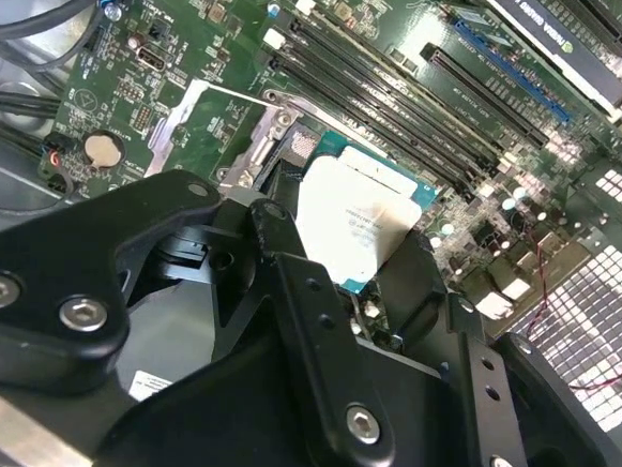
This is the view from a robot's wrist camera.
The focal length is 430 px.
Is the surface at (362, 406) more in the foreground than the surface at (89, 134)?

yes

At what distance from the camera does the surface at (13, 26) appear?

Roughly 16.4 centimeters from the viewpoint.

Kindly provide the distance between the surface at (362, 406) and the surface at (427, 141).

I'd say 21.4 centimeters.

Now determine: the surface at (38, 235) or the surface at (430, 84), which is farther from the camera?

Farther: the surface at (430, 84)

How far is the surface at (38, 235) away from the surface at (13, 26)?

Straight line: 13.8 centimeters.

I'd like the distance from the camera to the surface at (532, 131).

The depth is 24.3 centimeters.

What depth does the camera see the surface at (427, 141) at?

It's 25.4 centimeters away.

